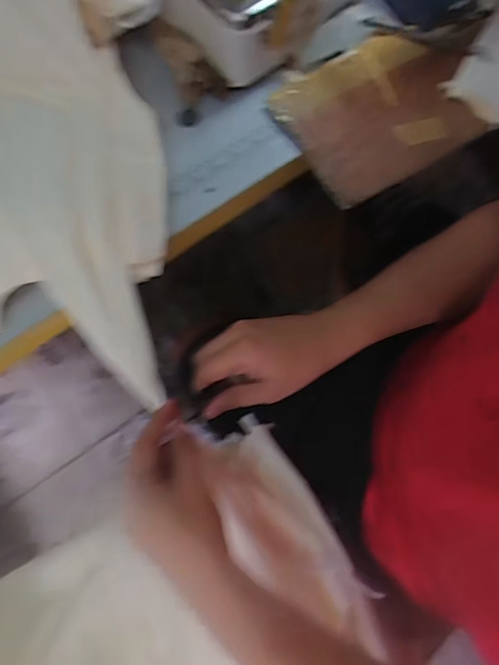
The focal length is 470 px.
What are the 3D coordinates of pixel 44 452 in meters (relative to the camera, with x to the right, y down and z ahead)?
(-0.476, 0.279, 1.098)

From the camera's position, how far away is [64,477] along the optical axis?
1.06 m

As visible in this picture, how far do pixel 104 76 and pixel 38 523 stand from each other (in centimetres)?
91.3

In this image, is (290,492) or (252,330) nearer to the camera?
(252,330)

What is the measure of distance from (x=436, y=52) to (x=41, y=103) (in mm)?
412

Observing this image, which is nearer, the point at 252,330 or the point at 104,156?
the point at 252,330

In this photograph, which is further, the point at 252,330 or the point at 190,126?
the point at 190,126

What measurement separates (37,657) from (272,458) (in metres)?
0.30

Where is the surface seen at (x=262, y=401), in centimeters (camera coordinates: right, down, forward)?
(1.1, 6.2, 42.2)

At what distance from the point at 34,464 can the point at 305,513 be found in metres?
0.83

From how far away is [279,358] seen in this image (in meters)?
0.40

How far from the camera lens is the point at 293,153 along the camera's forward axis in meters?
0.47

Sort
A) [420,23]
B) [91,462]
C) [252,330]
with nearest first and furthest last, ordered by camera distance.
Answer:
[252,330]
[420,23]
[91,462]

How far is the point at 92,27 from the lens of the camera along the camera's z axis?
452mm

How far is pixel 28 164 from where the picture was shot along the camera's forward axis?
0.45 meters

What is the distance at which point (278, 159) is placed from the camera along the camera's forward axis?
0.47 meters

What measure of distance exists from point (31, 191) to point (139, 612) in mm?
437

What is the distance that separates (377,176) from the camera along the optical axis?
18.50 inches

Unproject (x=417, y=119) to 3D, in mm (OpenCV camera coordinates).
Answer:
(175, -222, 488)

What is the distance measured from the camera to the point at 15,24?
0.40m

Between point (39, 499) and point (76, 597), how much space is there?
2.090 ft

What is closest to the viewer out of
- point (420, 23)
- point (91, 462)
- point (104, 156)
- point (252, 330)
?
point (252, 330)

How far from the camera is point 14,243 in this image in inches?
19.20
